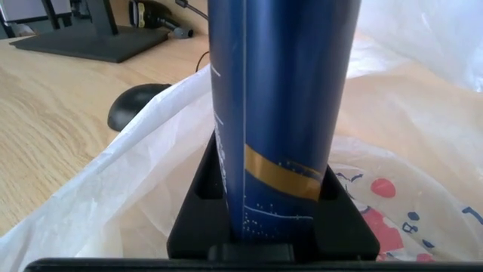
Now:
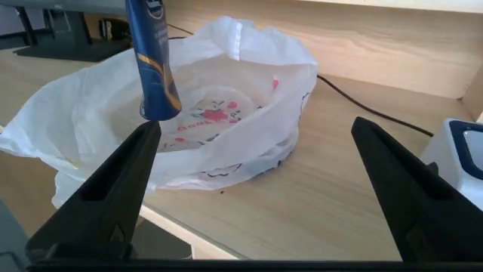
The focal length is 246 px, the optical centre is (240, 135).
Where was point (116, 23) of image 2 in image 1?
[150, 6]
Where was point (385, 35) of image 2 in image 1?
out of view
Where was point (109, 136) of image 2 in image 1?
out of view
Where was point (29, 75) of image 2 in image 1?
[19, 83]
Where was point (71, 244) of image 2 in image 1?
on the gripper
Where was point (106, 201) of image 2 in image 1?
on the gripper
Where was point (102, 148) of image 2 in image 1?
out of view
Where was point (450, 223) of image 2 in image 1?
on the gripper
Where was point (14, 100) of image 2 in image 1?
out of view
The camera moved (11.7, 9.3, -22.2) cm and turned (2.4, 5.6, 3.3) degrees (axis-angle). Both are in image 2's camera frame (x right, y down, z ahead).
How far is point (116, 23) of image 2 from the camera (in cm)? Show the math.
Match in image 1: (150, 6)
Lens distortion: small
Corrected for the turn = (150, 6) rotated by (-2.4, -5.6, -3.3) degrees = (117, 20)
Shift in y = 20 − 23 = -3 px, too small to triangulate
Estimated depth ≈ 74.3 cm
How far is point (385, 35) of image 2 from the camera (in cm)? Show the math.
Match in image 1: out of view, so can't triangulate
Estimated depth ≈ 45.9 cm
